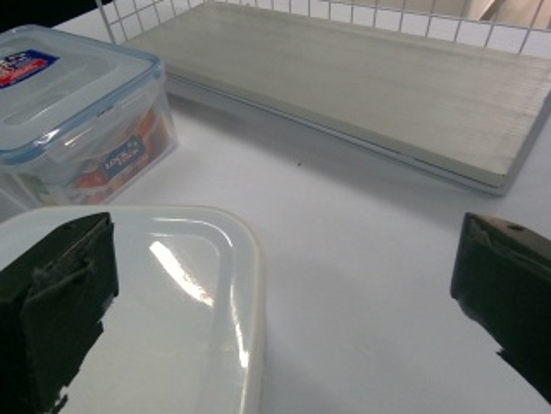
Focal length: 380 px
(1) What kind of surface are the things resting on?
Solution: A smooth white surface
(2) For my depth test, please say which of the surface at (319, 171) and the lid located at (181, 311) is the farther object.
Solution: The surface at (319, 171).
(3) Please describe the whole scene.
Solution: A clear plastic food container with a blue-edged lid sits on a white surface at the upper left, with a glossy whitish tray or lid-like object in front of it. A flat, pale greyish board lies towards the back, next to a white wire grid. The dark jaws of a gripper come in from the left and right edges.
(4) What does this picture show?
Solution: It shows a gripper's view of a white surface with a clear plastic food container, a glossy whitish tray or lid-like object, and a flat pale board beside a white wire grid.
